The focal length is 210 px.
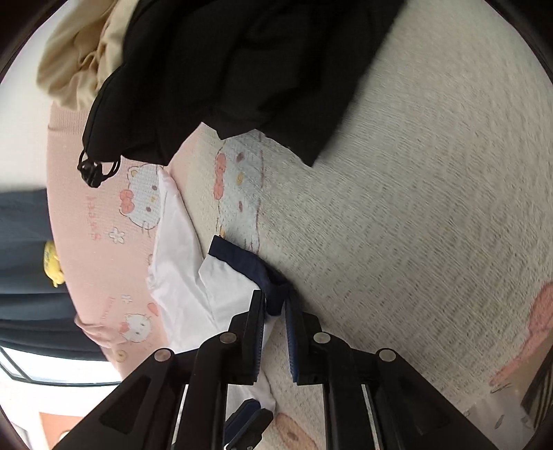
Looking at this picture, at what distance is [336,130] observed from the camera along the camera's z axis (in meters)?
0.109

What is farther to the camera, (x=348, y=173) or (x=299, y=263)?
(x=299, y=263)

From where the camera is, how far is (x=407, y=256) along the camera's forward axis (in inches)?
3.23

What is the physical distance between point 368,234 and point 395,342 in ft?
0.185

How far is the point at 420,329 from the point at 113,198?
0.693m

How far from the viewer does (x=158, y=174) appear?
475mm

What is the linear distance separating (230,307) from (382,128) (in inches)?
6.98

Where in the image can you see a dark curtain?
(24, 249)

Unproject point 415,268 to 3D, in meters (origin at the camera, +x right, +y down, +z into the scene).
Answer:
(0.062, 0.013, 0.079)

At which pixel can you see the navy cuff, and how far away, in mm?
(248, 260), 168 mm

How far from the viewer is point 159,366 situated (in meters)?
0.061

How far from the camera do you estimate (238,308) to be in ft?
0.564

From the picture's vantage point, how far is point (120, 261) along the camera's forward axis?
0.579m

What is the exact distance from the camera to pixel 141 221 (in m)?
0.534

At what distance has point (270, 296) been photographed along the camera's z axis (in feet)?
0.443

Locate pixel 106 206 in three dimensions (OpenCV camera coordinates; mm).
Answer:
(-499, -93, 484)

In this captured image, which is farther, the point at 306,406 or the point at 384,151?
the point at 306,406

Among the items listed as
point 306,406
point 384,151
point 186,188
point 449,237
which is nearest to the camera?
point 449,237

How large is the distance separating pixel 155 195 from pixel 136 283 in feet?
1.165
